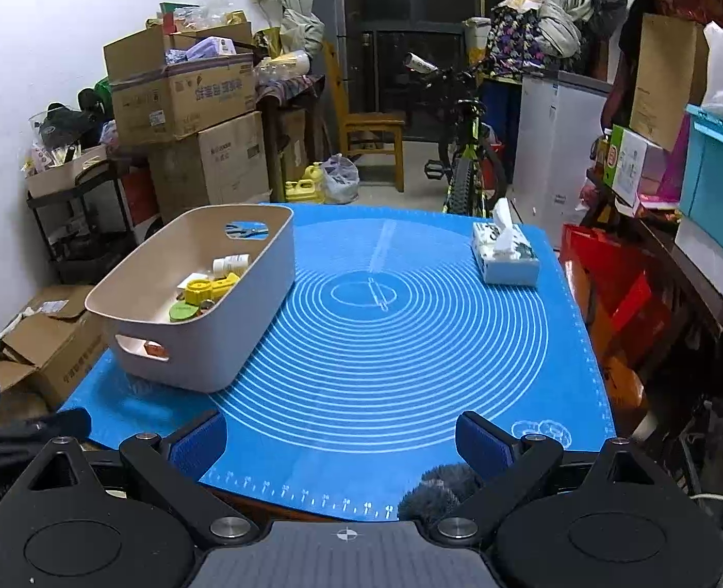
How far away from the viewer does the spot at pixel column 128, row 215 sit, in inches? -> 44.8
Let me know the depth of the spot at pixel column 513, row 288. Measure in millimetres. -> 587
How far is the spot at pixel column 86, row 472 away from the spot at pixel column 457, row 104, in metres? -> 1.320
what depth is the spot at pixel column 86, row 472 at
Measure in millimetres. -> 59
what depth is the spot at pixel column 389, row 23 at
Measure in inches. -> 103.2
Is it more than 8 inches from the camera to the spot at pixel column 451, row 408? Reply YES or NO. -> YES
